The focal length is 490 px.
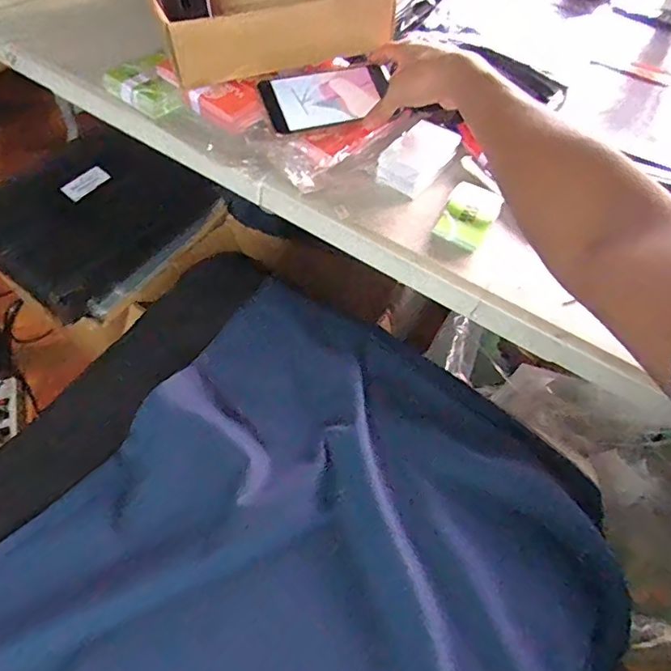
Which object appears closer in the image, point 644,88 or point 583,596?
point 583,596

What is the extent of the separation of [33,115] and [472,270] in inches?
66.01

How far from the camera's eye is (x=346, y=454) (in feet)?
1.444

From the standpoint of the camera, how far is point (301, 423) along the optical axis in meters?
0.448

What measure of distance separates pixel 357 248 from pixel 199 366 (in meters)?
0.207

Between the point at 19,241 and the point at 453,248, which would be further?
the point at 19,241

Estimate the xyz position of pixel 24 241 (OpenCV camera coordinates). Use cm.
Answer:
(-54.6, -16.5, 84.1)

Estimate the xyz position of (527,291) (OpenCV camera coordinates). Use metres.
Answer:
(0.181, -0.042, 0.467)

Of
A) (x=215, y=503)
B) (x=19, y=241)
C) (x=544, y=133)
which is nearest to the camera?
(x=544, y=133)

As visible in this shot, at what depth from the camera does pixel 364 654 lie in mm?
390

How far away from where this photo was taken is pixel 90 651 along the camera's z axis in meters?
0.370

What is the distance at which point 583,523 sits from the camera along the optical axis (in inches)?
16.93

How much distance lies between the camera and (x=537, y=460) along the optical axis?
46.0 cm

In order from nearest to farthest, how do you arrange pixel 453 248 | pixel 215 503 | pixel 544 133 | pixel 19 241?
pixel 544 133 → pixel 215 503 → pixel 453 248 → pixel 19 241

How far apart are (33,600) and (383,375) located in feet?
1.104

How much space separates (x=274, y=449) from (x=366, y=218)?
0.258 meters

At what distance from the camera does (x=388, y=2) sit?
1.801 ft

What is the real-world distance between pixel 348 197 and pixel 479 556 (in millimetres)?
375

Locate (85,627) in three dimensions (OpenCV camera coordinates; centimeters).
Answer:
(-18.8, 21.9, 37.5)

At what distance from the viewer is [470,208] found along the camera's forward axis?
534mm

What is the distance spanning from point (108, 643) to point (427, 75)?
0.588 metres

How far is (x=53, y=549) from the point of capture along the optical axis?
390 millimetres

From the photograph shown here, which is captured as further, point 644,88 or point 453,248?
point 644,88
